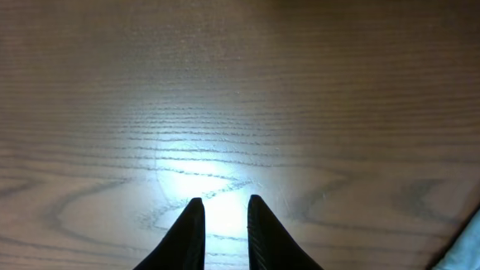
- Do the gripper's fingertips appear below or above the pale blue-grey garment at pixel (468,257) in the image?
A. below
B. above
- B. above
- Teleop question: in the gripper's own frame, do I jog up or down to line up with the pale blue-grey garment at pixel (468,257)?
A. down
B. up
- A. down
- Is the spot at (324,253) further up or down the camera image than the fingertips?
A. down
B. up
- A. down
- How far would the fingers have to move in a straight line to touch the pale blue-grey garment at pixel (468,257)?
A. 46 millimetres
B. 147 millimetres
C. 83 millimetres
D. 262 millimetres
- D. 262 millimetres
